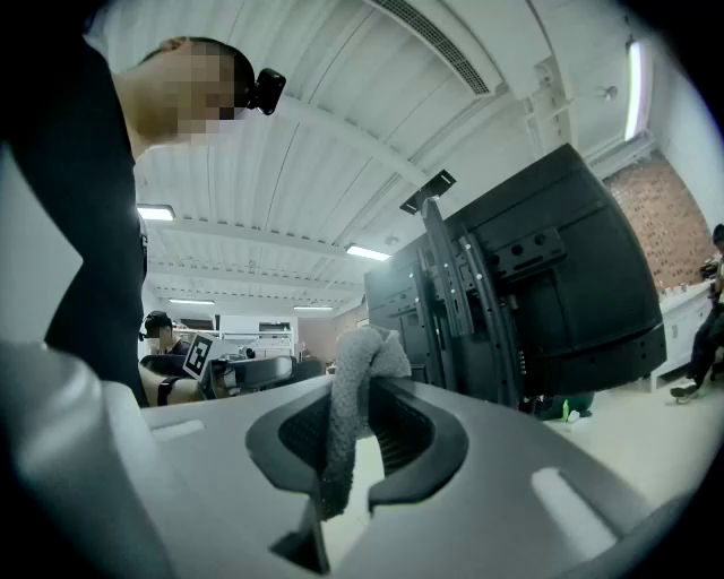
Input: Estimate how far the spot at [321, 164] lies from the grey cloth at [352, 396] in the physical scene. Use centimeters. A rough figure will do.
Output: 193
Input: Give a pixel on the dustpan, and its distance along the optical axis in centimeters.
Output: not found
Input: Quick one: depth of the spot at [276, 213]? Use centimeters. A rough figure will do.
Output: 197
